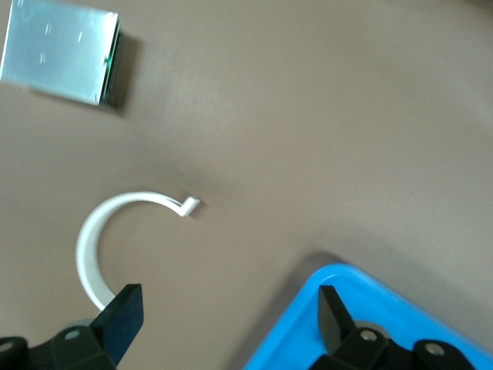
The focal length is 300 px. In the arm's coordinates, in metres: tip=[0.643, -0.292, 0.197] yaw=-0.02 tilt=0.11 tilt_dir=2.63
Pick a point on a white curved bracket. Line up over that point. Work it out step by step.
White curved bracket: pixel (96, 288)
Spot straight below the gripper: (256, 233)
Offset right in the picture: about -0.202 m
Offset up in the picture: about -0.069 m
Picture right, in the arm's axes = (cos(yaw), sin(yaw)) = (cos(-0.02), sin(-0.02)) = (1.000, -0.020)
Picture up, in the arm's axes = (-sin(yaw), cos(yaw)) = (0.020, 1.000)
Move = offset right * picture right + offset up * picture up = -0.202 * (1.000, -0.020) + (-0.069) * (0.020, 1.000) = (-0.203, -0.065) m
Goal = tip + move = (0.643, -0.292) + (-0.203, -0.065) = (0.440, -0.357) m
Length of the move = sqrt((-0.203)^2 + (-0.065)^2) = 0.213 m
Lined up to begin with (within 0.02 m)? 0.213 >= 0.02, so no
